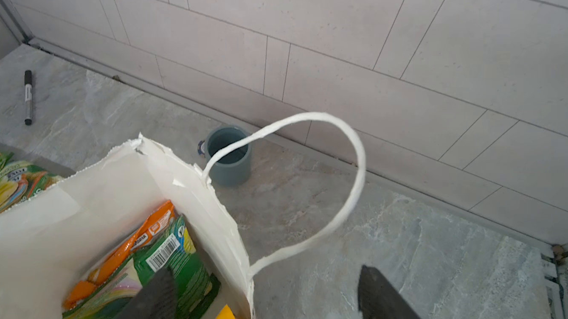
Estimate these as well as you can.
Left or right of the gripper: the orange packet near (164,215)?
Easy: left.
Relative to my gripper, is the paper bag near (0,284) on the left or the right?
Confirmed: left.
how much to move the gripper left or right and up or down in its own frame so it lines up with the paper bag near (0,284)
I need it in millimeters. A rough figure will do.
The in-plane displacement from the gripper axis to the paper bag near (0,284) amounts to 197 mm left and 112 mm down.
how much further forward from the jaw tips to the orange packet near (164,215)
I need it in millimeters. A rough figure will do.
Around 191 mm to go.
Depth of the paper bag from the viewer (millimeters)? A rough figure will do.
Close to 214 mm.
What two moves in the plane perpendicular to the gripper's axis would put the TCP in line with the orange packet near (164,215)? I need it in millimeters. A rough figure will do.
The gripper should go 113 mm left and 155 mm down.
